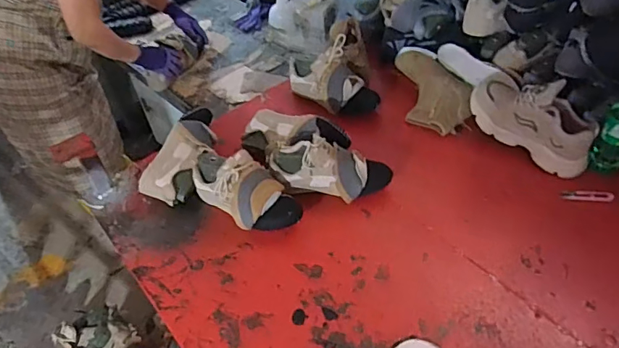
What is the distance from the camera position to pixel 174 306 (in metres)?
0.926

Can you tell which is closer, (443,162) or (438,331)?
(438,331)

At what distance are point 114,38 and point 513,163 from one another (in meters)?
1.125

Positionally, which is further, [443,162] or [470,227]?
[443,162]

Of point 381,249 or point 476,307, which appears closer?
point 476,307

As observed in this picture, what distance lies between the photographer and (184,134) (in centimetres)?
112.3

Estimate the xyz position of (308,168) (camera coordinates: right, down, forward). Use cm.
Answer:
(-0.2, -1.1, 101.9)

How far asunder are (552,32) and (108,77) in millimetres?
1790

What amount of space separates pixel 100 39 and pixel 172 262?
722 millimetres

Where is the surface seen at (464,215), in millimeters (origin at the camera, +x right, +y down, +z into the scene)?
(321, 86, 998)

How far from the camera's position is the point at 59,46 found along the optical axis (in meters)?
1.366

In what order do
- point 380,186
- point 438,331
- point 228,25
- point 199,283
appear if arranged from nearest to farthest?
point 438,331 → point 199,283 → point 380,186 → point 228,25

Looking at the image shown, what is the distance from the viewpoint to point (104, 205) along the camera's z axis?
1118 millimetres

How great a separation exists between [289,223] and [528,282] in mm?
466

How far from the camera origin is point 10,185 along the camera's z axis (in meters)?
2.298

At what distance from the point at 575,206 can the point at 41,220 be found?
2.004 m

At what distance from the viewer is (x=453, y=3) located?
1.274m

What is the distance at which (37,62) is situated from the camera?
1364 mm

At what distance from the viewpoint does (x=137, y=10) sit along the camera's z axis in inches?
76.59

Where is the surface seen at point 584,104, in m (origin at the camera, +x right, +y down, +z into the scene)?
(0.614, -0.156, 1.079)

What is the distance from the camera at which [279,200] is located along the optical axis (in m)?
1.000

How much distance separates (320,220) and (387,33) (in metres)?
0.646

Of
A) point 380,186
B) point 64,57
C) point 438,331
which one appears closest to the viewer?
point 438,331
